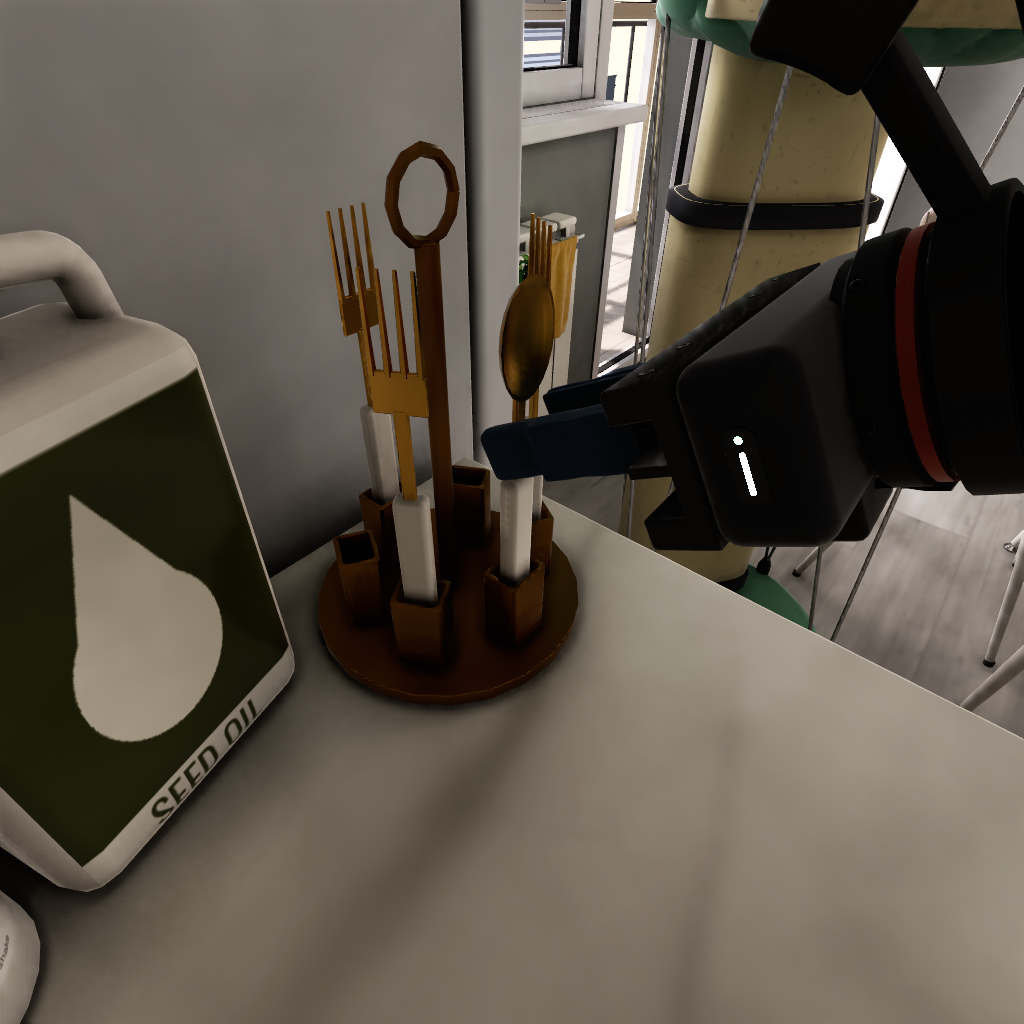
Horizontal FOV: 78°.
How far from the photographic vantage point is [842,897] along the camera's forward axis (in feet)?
0.810

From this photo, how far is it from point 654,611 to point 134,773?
0.261 metres

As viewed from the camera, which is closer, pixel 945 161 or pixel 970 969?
pixel 945 161

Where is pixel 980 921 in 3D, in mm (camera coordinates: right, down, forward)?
(181, 158, 241)

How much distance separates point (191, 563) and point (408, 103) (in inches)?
10.89

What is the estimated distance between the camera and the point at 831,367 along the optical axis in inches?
5.40

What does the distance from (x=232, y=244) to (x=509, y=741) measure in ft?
0.898

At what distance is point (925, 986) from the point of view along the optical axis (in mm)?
225

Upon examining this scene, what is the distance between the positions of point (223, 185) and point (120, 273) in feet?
0.204

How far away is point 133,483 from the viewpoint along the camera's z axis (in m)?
0.199

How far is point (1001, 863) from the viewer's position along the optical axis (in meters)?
0.258

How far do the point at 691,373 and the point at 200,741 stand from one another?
0.805ft

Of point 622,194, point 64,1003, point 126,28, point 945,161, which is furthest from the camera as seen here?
point 622,194

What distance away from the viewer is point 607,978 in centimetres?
22.5

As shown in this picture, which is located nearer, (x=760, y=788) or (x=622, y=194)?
(x=760, y=788)

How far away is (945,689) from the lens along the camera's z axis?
1392 millimetres

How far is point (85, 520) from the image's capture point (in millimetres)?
187

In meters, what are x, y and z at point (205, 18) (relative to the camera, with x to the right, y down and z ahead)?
(-0.126, -0.202, 0.256)

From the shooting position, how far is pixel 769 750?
29.5 centimetres

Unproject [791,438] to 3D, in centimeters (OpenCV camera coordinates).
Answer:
(5.8, -1.5, 13.0)

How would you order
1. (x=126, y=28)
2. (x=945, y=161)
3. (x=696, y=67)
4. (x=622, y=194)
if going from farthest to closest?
(x=622, y=194), (x=696, y=67), (x=126, y=28), (x=945, y=161)

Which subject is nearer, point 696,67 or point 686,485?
point 686,485

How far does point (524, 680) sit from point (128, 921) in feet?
0.610
